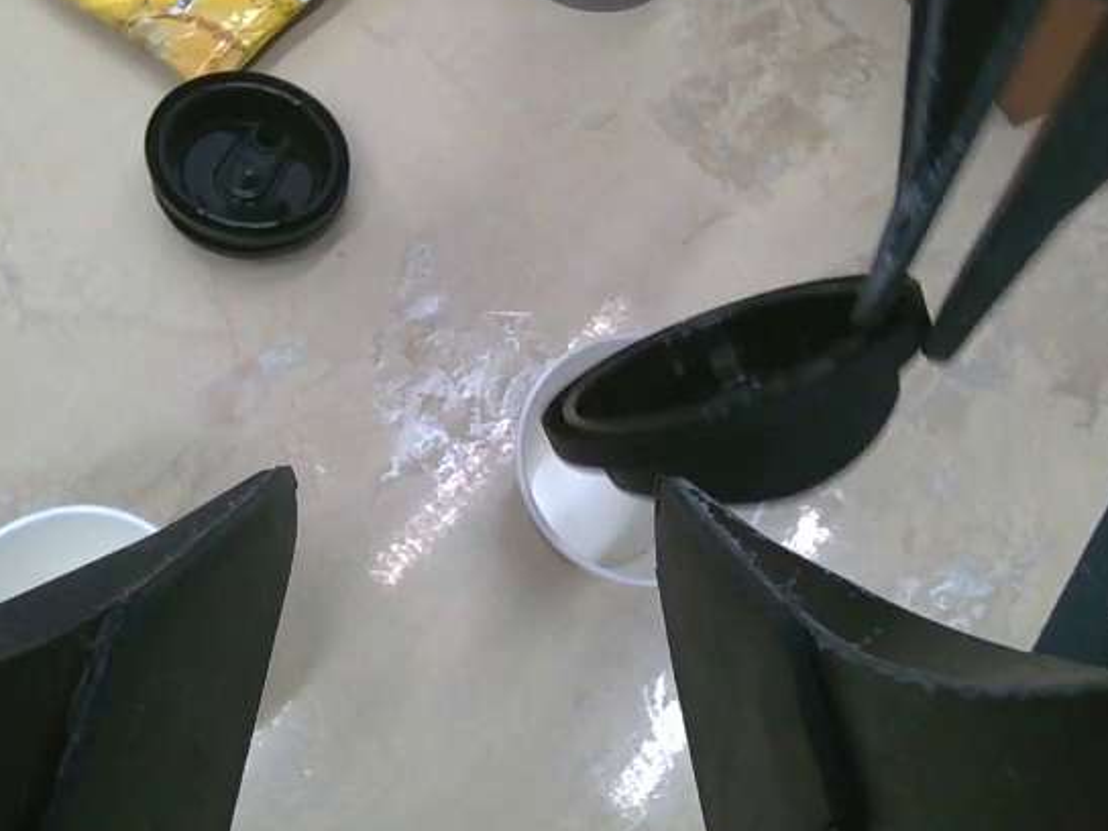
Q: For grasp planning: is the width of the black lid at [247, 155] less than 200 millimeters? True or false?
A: True
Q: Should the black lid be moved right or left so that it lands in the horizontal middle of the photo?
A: Right
